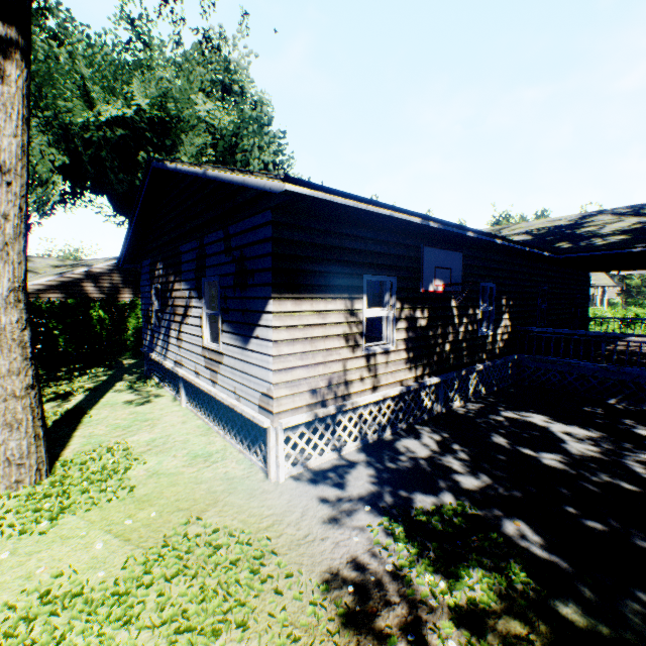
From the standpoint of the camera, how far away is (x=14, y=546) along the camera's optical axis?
13.3 ft

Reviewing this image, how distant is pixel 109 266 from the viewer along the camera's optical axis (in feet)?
69.3

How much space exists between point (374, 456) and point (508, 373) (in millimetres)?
7721

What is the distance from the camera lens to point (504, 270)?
1062cm

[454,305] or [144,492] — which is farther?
[454,305]

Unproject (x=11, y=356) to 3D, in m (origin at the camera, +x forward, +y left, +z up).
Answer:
(5.10, 4.92, -0.53)

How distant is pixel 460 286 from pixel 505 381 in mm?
5356

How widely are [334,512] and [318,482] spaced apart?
2.57 feet

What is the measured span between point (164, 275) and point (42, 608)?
8.45m

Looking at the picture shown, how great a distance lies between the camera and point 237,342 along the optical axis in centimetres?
620

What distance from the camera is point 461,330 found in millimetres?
9070

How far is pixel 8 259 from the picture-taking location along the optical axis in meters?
5.03

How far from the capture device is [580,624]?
3084 millimetres

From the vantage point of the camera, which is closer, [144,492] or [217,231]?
[144,492]

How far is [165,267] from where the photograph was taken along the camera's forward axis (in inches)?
392

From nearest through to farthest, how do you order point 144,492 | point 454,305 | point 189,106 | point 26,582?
point 26,582 < point 144,492 < point 454,305 < point 189,106

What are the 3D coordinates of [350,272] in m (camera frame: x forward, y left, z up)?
(6.20, -0.53, 0.98)

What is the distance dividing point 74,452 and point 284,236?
5.91 metres

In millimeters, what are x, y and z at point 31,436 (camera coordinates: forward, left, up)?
(5328, 4804, -1873)

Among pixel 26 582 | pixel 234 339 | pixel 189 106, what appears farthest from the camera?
pixel 189 106

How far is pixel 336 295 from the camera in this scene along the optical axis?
6.00m

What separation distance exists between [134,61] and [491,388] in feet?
119
